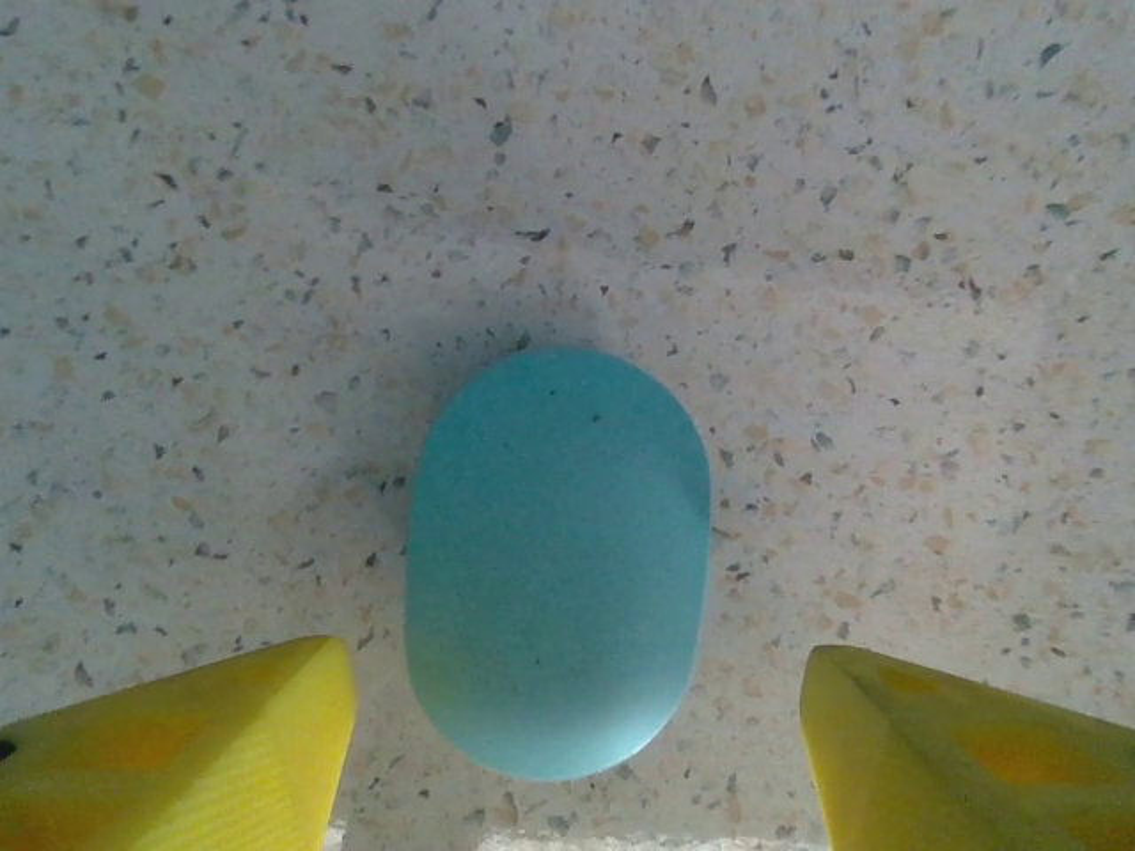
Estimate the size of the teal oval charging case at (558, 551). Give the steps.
Real span ≈ 5.9 cm
Endpoints: (544, 779), (571, 349)
Span in pixels = √((571 − 544)² + (779 − 349)²) = 431 px
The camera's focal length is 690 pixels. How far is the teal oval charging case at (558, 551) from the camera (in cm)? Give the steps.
Depth = focal length × real span / span in pixels = 690 × 5.9 / 431 = 9.4 cm
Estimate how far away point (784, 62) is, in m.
0.11
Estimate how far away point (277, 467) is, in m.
0.11
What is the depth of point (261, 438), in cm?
11.0
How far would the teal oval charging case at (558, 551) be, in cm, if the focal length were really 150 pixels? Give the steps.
Depth = focal length × real span / span in pixels = 150 × 5.9 / 431 = 2.1 cm
